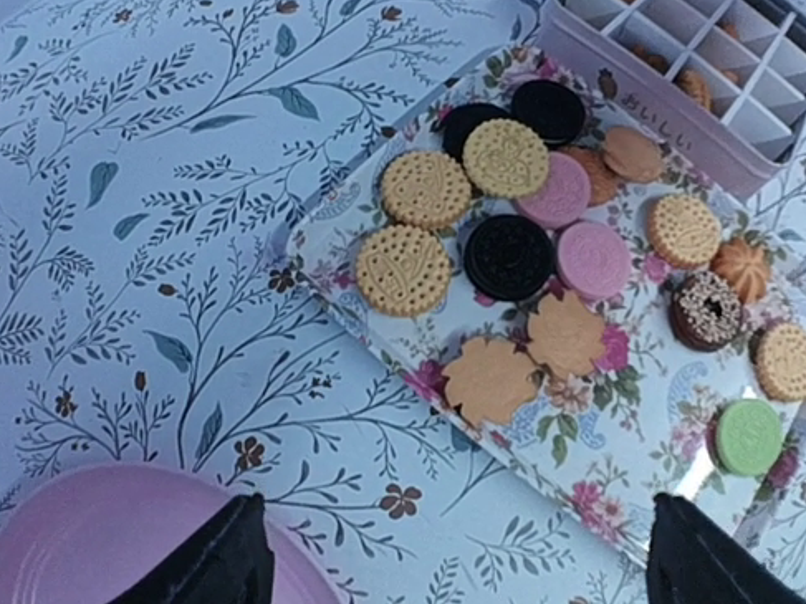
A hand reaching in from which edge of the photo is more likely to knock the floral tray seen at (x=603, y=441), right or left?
right
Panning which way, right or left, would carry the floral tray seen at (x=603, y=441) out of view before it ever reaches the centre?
left
